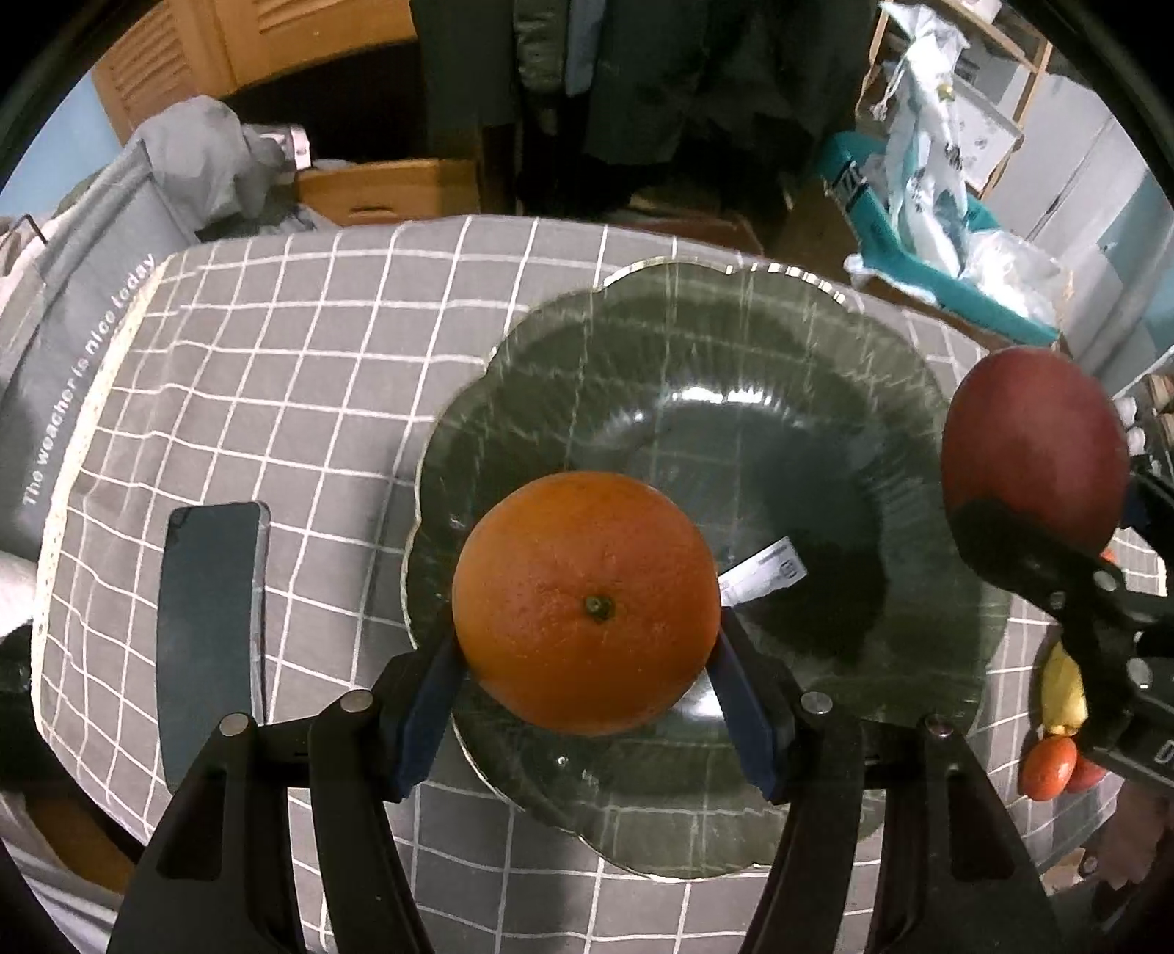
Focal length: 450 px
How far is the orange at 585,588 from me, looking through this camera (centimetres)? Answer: 8 cm from the camera.
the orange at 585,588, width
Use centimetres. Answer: I'd estimate 6 cm.
